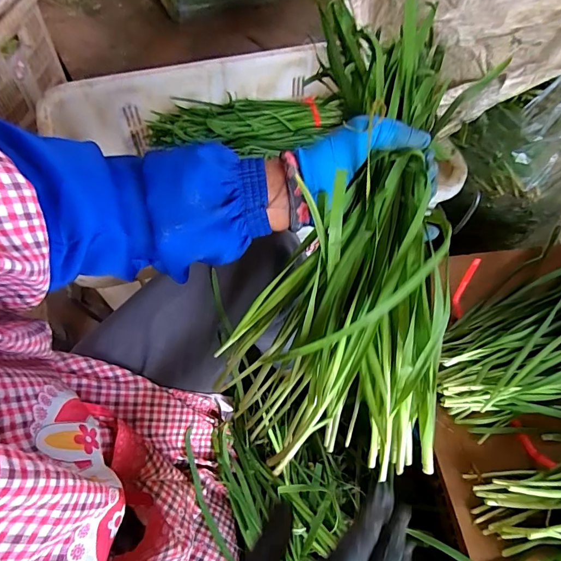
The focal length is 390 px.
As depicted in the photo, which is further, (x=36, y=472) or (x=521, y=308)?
(x=521, y=308)

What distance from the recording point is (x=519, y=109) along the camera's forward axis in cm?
65.9

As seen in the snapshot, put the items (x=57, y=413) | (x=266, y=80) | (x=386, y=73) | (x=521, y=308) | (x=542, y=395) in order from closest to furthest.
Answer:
(x=57, y=413)
(x=386, y=73)
(x=542, y=395)
(x=521, y=308)
(x=266, y=80)

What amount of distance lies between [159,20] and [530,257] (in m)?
1.72

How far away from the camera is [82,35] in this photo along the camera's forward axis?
1.64 meters

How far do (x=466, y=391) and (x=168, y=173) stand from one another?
1.381ft

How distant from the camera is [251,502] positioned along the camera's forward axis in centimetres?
43.5

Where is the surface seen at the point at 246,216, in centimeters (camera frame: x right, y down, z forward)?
(-2.7, -4.6, 31.7)

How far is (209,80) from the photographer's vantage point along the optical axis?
2.870 ft

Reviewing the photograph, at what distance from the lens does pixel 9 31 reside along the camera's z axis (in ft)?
3.13

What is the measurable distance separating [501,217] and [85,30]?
67.11 inches

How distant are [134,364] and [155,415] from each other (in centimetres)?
6.1

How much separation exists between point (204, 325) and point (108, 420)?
13.7cm

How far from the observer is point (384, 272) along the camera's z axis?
309 mm

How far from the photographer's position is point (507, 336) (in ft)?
1.68

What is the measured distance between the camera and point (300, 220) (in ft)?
1.07

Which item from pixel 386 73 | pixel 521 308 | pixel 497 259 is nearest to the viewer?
pixel 386 73

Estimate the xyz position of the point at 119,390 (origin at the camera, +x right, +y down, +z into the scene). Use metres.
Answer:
(-0.166, 0.117, 0.389)

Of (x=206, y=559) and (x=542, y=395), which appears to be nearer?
(x=206, y=559)

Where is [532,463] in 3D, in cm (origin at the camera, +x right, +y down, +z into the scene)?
(31.9, 23.5, 45.4)

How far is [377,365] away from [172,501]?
24.8 cm

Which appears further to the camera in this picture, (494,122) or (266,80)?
(266,80)

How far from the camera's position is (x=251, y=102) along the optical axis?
906 millimetres
